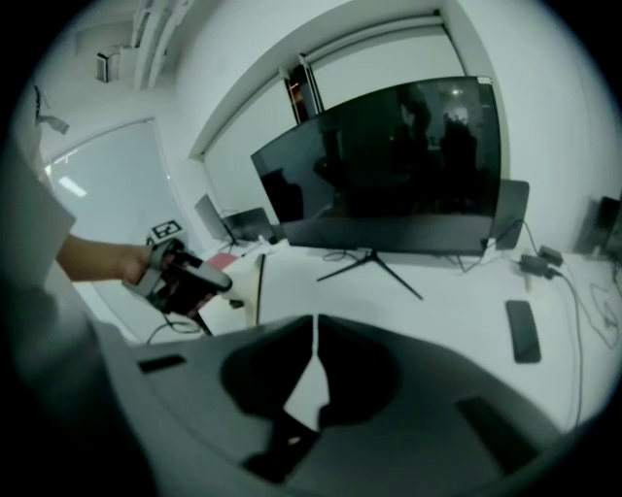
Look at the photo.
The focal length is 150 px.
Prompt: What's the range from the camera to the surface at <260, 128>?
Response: Looks like 752mm.

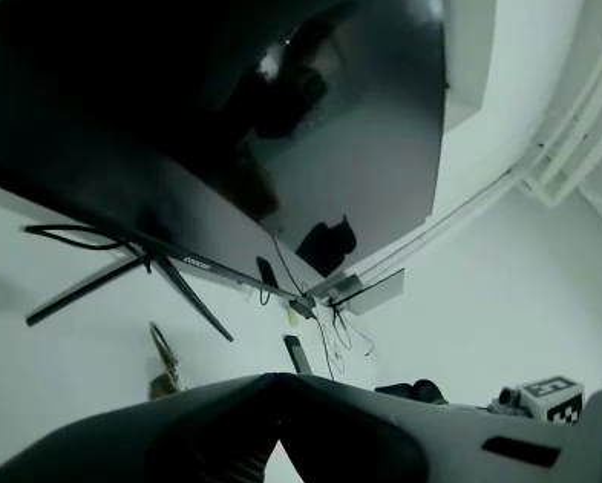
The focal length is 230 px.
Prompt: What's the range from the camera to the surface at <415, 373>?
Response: Looks like 1548mm.

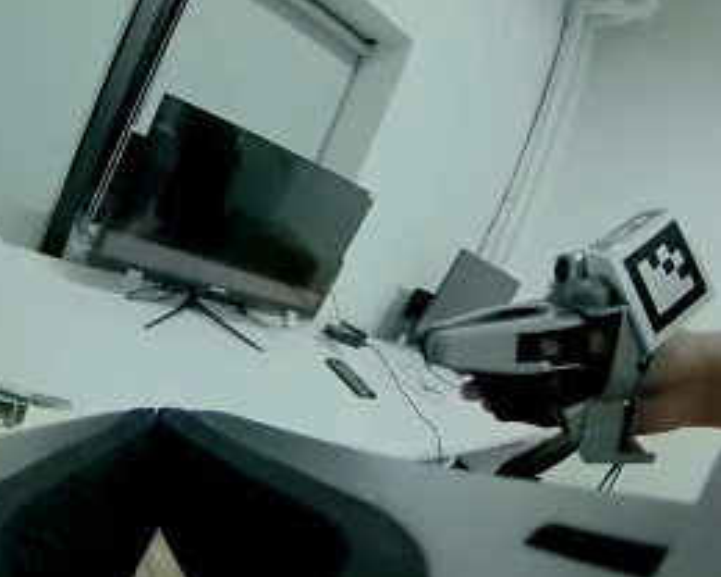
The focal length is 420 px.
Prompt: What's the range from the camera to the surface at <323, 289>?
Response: Looks like 1158mm.

